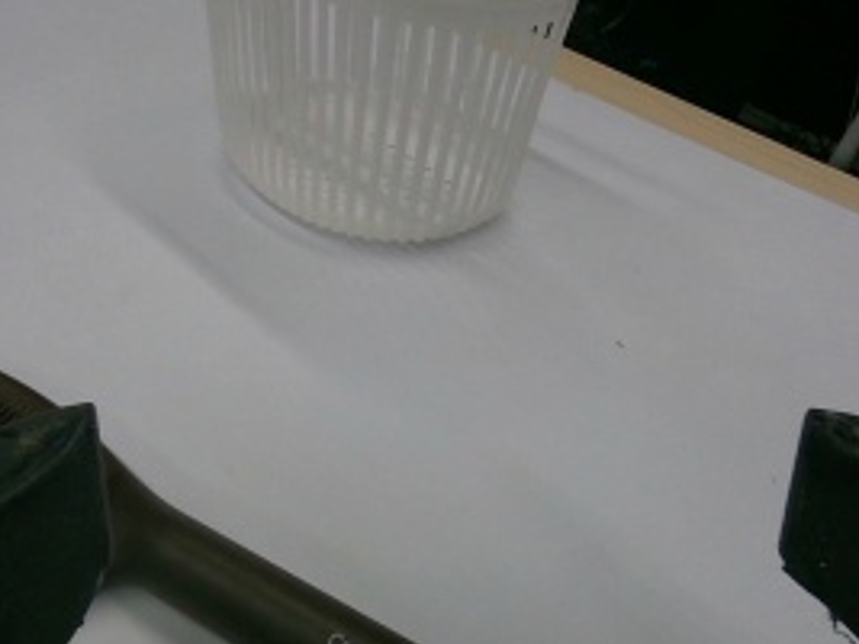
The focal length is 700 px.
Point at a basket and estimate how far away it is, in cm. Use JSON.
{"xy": [387, 111], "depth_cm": 21.8}
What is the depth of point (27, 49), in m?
0.35
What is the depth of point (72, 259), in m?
0.24
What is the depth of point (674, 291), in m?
0.26
